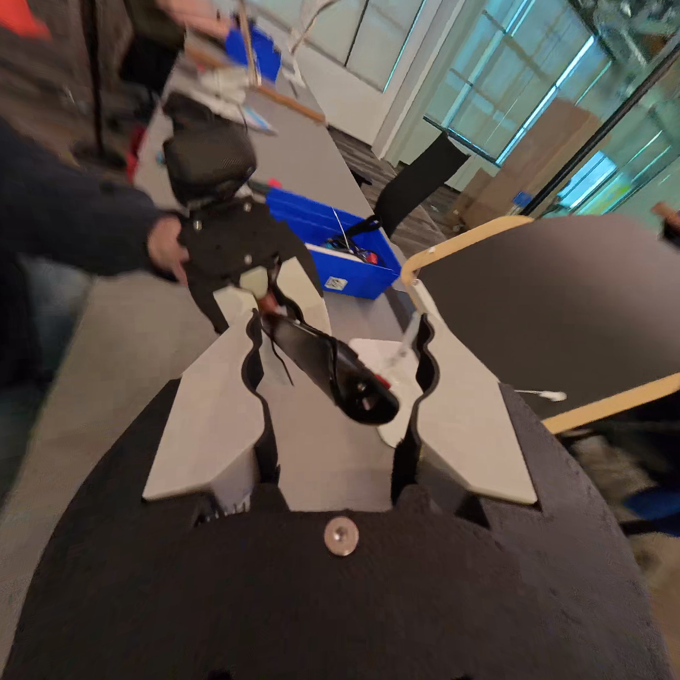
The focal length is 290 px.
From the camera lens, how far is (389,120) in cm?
465.4

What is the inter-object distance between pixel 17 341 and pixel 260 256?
1.168 feet

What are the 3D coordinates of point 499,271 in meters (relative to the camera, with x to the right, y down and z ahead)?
(0.248, -0.107, 0.444)

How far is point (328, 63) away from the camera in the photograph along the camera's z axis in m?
4.043

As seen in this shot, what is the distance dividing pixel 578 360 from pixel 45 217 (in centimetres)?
60.5

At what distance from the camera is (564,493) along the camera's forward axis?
0.060 metres

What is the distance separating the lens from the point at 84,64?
154.8 cm

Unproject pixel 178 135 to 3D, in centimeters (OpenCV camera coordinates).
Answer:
(-7.6, -9.6, 13.5)

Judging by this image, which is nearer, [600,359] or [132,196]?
[132,196]

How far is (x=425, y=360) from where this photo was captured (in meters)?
0.103

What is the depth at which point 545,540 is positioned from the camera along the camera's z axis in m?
0.053

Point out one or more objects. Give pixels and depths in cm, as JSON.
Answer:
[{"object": "remote", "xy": [331, 371], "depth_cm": 12.6}]

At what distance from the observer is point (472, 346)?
39.8cm

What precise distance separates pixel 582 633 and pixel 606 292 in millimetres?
499

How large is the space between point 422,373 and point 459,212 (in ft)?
15.425

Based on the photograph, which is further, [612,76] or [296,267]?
[612,76]

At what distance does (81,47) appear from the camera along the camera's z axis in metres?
1.502
